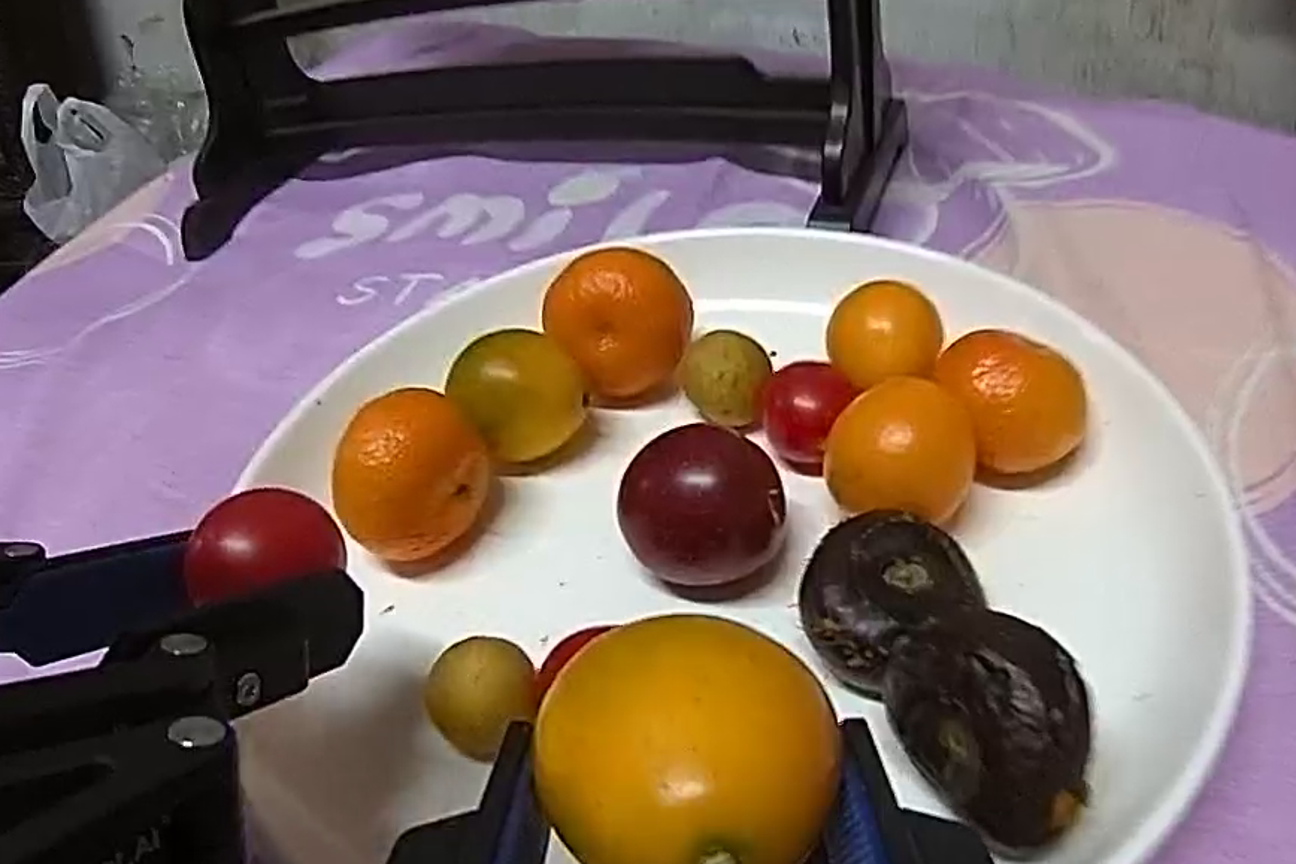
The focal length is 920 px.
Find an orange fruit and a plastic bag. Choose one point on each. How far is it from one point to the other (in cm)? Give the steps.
Orange fruit: at (411, 466), depth ≈ 22.0 cm
Plastic bag: at (88, 157), depth ≈ 90.3 cm
Offset across the image ≈ 81.3 cm
Depth offset = 90.3 − 22.0 = 68.3 cm
Total distance = √(offset across the image² + depth offset²) = √(81.3² + 68.3²) = 106.2 cm
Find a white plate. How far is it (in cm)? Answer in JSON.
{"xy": [1125, 554], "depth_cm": 21.4}
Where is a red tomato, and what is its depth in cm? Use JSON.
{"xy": [262, 540], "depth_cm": 15.2}
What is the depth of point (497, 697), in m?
0.185
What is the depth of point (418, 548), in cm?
23.0
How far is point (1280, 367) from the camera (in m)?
0.259
